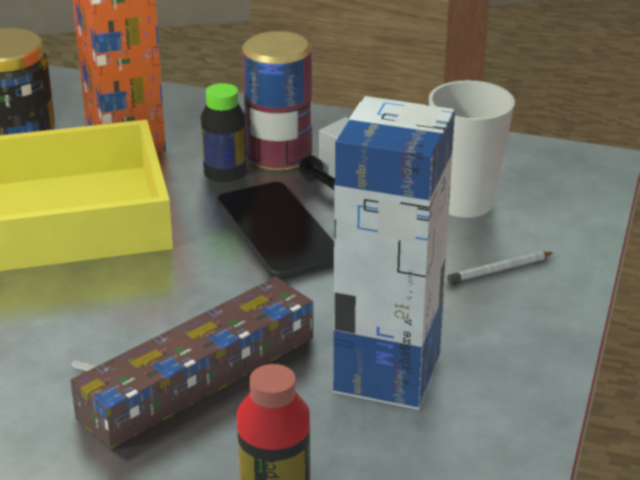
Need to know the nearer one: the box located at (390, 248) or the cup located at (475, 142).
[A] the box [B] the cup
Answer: A
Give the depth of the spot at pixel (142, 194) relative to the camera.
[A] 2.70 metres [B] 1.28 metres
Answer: B
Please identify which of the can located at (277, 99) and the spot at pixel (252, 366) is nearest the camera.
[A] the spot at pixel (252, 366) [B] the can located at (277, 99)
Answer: A
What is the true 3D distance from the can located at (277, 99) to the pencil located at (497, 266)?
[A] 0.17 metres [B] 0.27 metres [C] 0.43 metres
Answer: B
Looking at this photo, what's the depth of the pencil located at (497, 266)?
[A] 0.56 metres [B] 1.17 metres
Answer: B
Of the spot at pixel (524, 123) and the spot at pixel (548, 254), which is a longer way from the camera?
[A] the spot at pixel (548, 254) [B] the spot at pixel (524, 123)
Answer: B
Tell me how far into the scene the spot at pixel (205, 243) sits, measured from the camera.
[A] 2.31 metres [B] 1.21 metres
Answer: B
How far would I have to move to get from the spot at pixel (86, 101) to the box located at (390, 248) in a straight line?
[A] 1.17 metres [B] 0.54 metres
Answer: B
